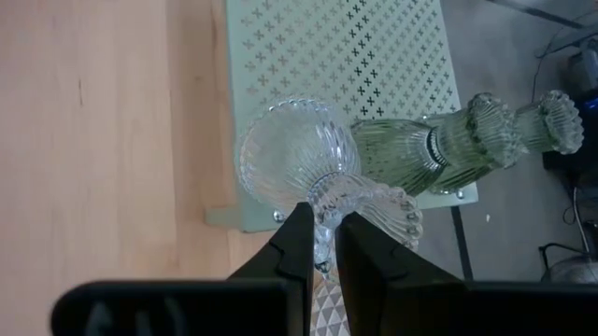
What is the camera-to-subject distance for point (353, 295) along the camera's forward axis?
81 mm

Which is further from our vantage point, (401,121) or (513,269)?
(513,269)

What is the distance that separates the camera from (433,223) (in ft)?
5.341

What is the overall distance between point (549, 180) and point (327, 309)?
2700 mm

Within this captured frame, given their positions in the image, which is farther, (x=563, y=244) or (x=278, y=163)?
(x=563, y=244)

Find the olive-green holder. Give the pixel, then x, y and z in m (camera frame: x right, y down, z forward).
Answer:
(421,153), at (0.075, -0.008, 0.184)

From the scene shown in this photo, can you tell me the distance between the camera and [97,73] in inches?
10.87

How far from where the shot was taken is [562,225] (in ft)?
7.348

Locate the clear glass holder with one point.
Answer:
(301, 168)

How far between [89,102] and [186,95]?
0.277ft

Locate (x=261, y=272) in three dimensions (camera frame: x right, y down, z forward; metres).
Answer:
(-0.007, 0.021, 0.061)

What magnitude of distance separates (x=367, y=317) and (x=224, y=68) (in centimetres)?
31.5

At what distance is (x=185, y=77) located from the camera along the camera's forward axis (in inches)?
12.30

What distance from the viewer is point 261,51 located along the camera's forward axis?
0.197 metres

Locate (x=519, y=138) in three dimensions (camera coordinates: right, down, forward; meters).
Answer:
(0.123, -0.016, 0.167)

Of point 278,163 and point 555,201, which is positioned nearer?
point 278,163

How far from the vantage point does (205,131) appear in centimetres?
31.2

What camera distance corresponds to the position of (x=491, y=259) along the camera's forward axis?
1798mm

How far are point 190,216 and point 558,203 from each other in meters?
2.862
